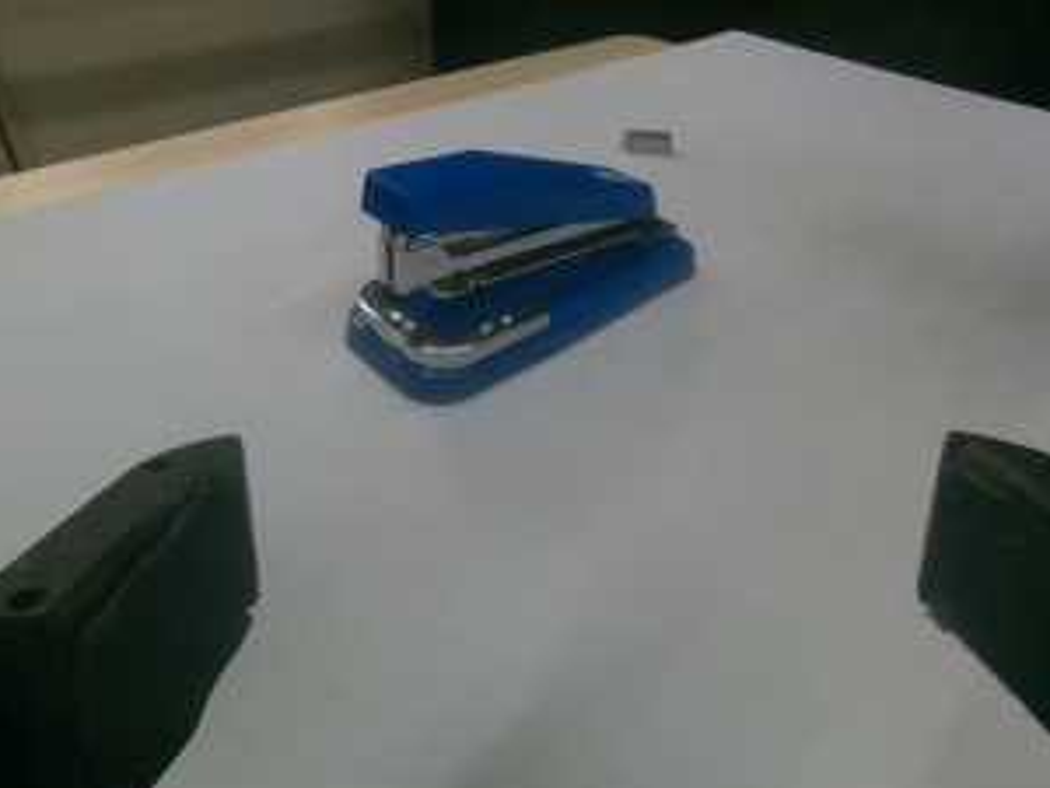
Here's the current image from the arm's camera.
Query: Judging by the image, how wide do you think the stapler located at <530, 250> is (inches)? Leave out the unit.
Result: 2.7
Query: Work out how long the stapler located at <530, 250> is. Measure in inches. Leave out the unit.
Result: 4.3
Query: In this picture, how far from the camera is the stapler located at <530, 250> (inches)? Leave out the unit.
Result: 10.0
